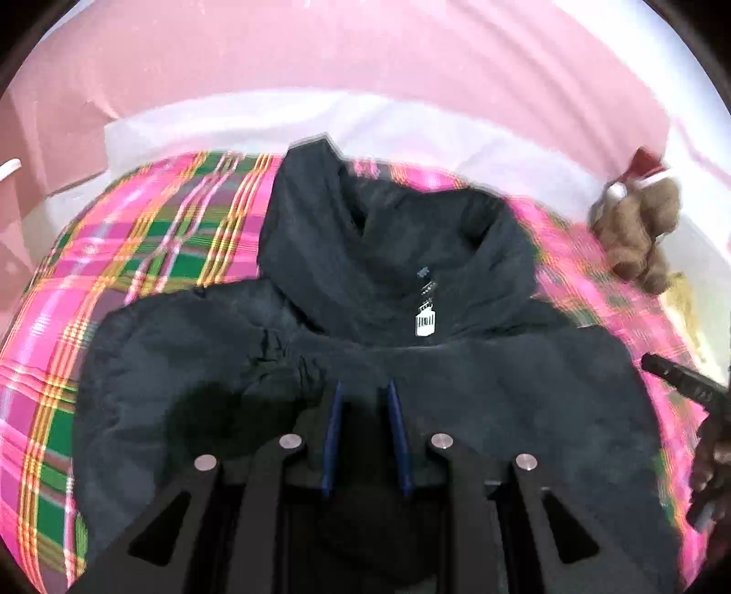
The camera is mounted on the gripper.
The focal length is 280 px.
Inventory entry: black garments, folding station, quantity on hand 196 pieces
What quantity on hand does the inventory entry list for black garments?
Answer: 196 pieces
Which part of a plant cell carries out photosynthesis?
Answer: Photosynthesis takes place in the chloroplasts.
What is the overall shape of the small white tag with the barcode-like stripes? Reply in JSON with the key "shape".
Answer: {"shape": "rectangular"}
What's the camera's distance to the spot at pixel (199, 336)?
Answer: 12.9 cm
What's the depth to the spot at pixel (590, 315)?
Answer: 34.9 cm
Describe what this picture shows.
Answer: A robot gripper is positioned over a black garment lying on a brightly colored cloth, with a brown stuffed toy and part of another gripper at the right.
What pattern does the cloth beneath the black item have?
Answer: It has a multicolored plaid pattern.
